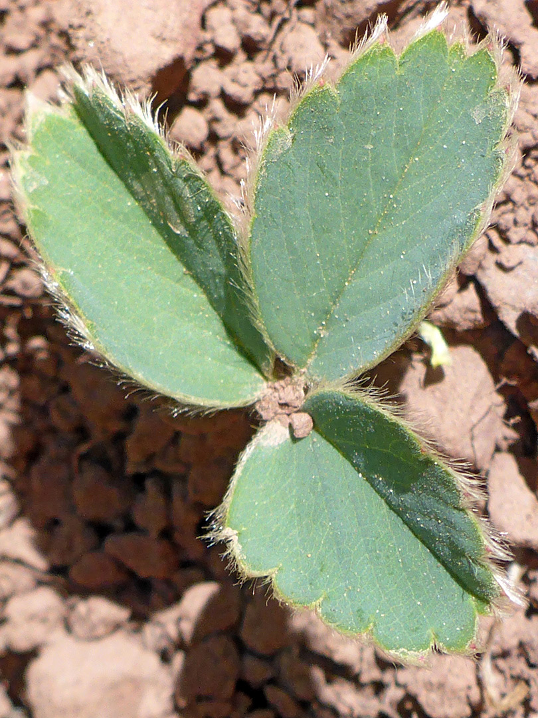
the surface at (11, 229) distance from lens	0.095 m
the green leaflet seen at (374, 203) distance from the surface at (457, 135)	0.007 m
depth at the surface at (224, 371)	0.078 m
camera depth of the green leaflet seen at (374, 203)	0.072 m
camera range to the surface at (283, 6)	0.090 m
